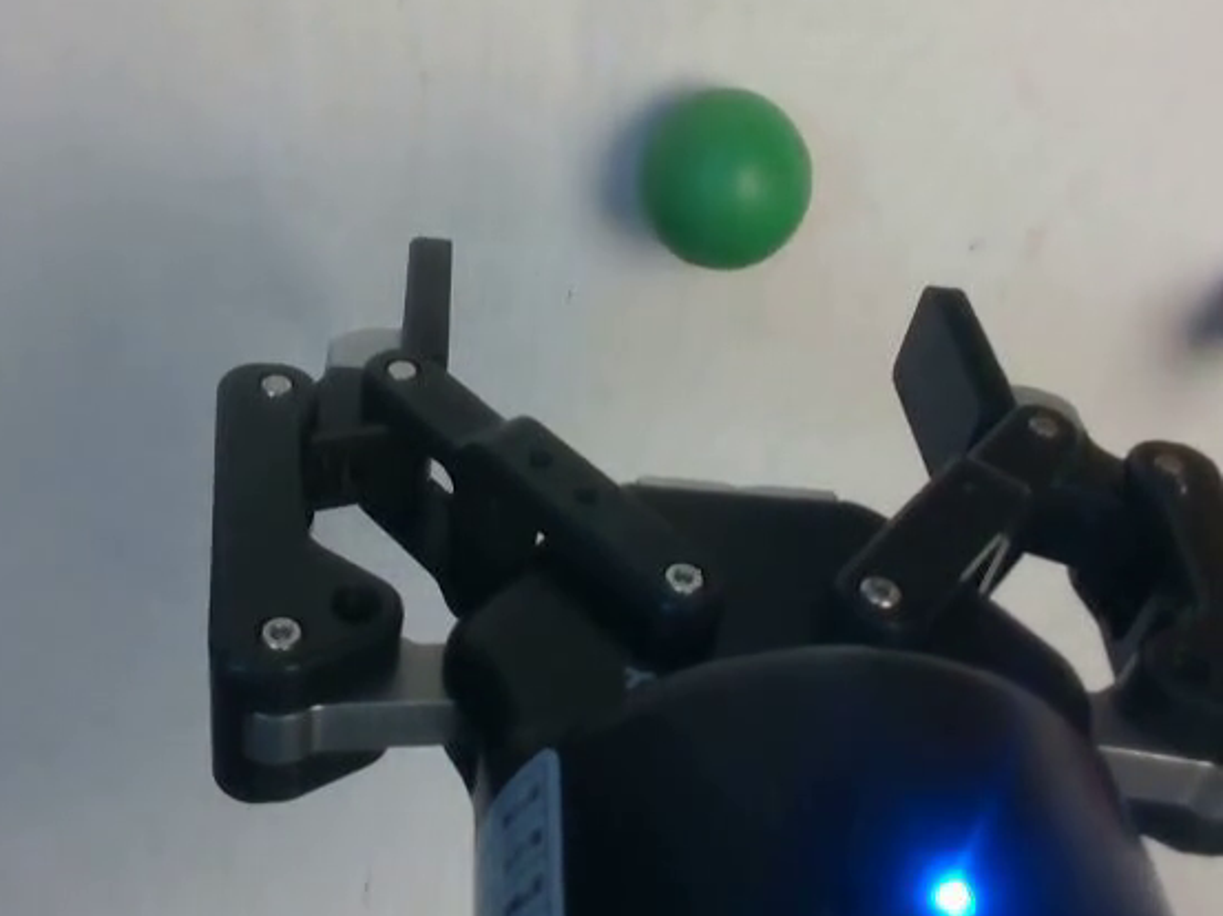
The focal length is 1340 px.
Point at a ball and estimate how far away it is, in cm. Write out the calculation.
Location: (726, 175)
Opposite edges: (725, 89), (725, 268)
Apparent span = 268 - 89 = 179 px
Actual span: about 4.3 cm
Distance = focal length * actual span / apparent span = 1340 * 4.3 / 179 = 32.2 cm
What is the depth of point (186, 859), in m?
0.503
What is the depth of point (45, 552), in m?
0.417
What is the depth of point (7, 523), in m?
0.410
